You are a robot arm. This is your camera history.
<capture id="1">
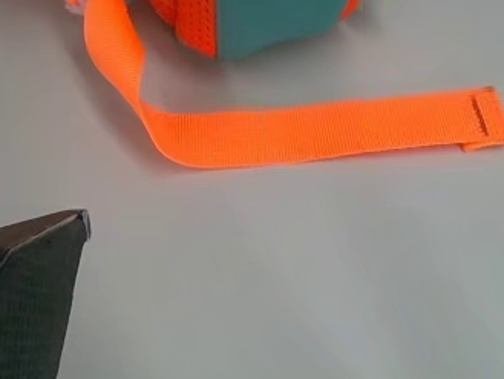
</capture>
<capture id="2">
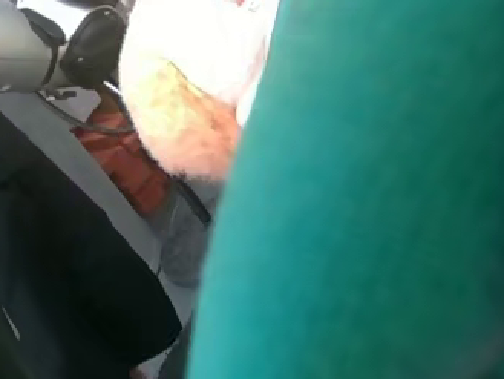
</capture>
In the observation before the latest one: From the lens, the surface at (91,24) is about 19.2 cm away.
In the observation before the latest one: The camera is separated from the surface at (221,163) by 20.1 cm.
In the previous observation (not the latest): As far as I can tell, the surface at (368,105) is 21.4 cm from the camera.
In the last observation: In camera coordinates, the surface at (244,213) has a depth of 6.0 cm.
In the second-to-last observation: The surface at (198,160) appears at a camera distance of 20.0 cm.
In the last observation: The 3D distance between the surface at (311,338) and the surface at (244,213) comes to 1.4 cm.
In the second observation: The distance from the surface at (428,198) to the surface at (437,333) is 1.3 cm.
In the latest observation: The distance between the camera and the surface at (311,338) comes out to 5.8 cm.
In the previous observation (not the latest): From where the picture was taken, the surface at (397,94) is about 21.9 cm away.
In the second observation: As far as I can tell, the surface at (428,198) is 5.8 cm from the camera.
